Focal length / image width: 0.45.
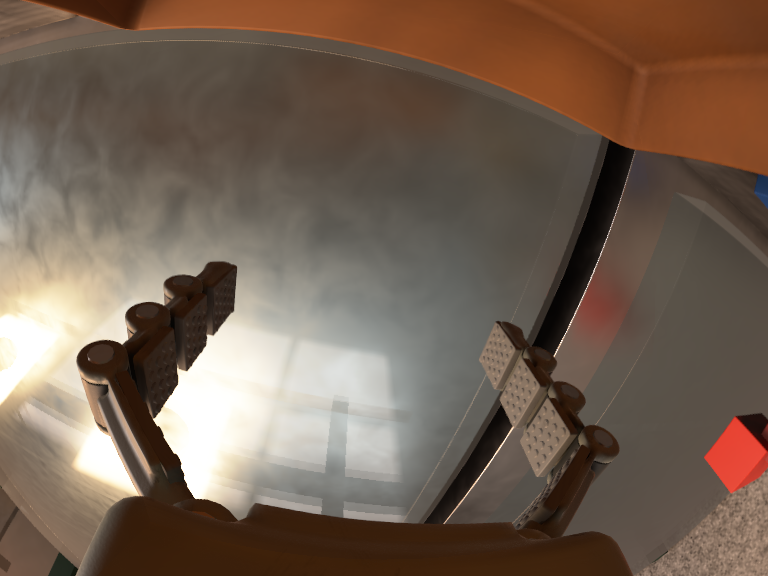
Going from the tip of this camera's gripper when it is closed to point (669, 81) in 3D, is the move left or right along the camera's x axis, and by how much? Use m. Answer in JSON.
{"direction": "right", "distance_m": 0.141}

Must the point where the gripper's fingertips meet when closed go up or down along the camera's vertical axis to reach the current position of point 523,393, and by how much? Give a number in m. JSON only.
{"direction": "down", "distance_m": 0.027}

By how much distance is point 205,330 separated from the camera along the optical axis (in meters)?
0.112

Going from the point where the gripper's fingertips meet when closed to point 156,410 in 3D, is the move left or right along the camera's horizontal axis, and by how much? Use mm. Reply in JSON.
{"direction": "left", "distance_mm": 57}

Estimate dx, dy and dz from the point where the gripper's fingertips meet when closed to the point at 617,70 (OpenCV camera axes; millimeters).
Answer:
(124, -120, -29)

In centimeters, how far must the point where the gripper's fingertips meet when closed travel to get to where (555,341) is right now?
33.4

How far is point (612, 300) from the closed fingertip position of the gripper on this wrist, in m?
0.358

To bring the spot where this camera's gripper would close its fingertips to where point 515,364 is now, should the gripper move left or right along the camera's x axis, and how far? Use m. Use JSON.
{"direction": "right", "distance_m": 0.063}

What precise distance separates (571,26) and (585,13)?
1.5 cm

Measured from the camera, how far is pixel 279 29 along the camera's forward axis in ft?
0.367

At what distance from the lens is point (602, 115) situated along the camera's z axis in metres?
0.130

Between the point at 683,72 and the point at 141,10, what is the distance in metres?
0.253

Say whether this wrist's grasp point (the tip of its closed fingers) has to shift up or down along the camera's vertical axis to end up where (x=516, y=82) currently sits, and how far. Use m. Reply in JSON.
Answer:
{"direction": "up", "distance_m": 0.102}

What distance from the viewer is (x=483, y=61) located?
121mm

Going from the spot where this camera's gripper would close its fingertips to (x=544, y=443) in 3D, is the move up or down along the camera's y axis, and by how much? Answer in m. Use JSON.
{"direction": "down", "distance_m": 0.039}

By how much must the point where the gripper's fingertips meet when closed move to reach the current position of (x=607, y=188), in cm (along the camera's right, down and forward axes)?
(27.0, -12.9, 18.6)

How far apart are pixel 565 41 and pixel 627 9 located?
3.9 centimetres

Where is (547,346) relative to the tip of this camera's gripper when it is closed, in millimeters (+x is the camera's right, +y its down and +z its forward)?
(218, 63, 258)

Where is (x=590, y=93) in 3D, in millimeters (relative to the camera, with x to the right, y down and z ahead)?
(98, -92, 125)

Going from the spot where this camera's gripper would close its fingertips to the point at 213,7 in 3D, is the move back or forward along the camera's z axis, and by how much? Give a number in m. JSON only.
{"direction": "back", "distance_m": 0.046}
